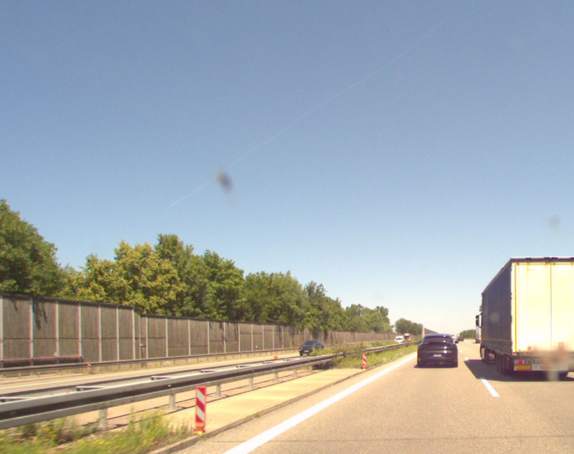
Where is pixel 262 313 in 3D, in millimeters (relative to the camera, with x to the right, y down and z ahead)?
(-2968, 11818, 73073)

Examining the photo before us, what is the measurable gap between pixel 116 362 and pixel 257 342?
104 ft

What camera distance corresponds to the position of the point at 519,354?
13577 millimetres

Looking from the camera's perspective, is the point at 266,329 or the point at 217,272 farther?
the point at 266,329

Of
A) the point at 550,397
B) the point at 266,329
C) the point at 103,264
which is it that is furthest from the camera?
the point at 266,329

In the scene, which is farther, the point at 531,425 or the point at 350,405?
the point at 350,405

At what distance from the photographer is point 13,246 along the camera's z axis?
117 ft

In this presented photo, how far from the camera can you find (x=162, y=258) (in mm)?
57040

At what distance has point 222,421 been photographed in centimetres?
876

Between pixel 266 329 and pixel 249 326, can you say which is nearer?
pixel 249 326

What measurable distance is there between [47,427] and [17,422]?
922 mm

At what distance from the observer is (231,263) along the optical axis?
209 ft

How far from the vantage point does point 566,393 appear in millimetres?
10912

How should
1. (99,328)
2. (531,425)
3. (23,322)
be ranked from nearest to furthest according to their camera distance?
(531,425), (23,322), (99,328)

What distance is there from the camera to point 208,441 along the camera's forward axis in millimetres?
7529

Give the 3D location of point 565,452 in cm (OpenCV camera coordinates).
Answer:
(340, 271, 537)

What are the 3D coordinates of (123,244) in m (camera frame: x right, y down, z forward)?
(-14.18, 2.15, 53.73)

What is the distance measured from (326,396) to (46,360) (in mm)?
28065

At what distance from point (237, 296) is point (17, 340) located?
105ft

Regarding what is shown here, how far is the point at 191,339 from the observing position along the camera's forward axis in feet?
177

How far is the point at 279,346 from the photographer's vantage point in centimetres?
7748

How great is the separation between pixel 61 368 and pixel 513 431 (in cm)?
3305

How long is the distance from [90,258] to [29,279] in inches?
568
